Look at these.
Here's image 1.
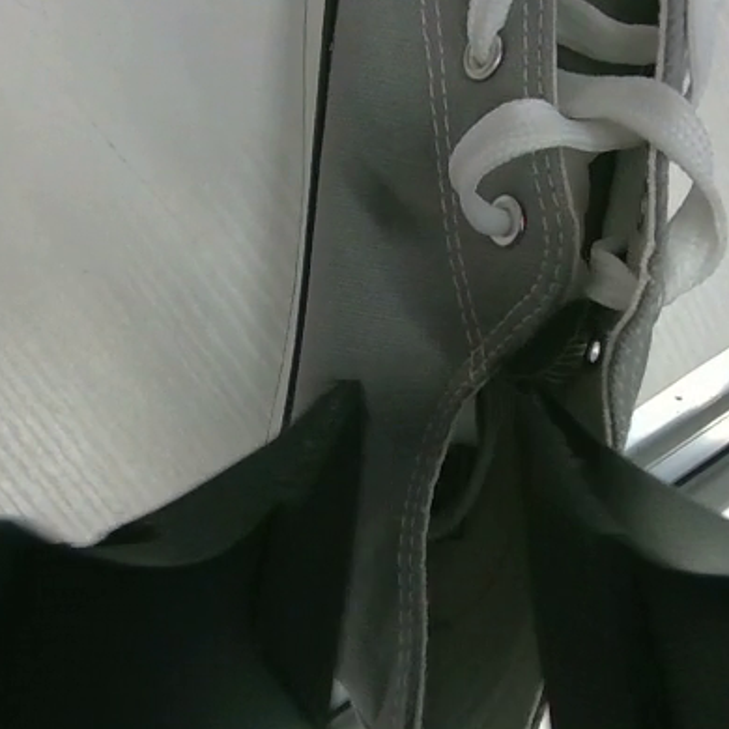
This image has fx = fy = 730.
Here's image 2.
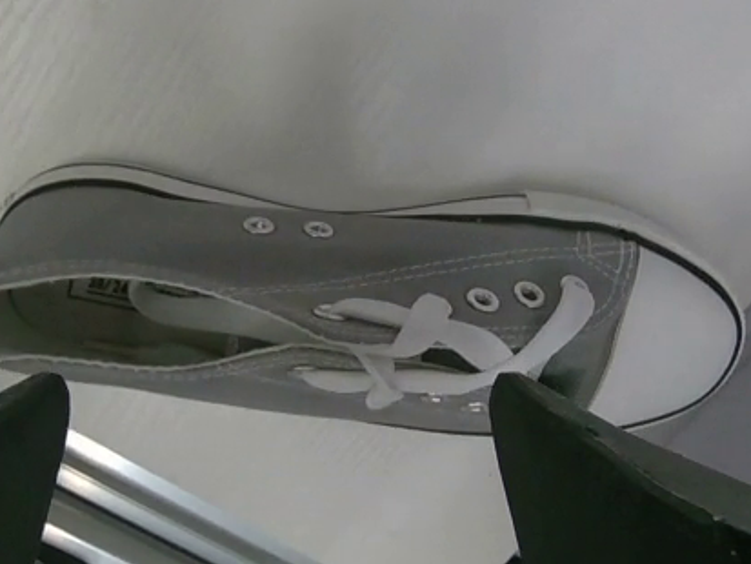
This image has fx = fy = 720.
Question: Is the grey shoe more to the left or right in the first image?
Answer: right

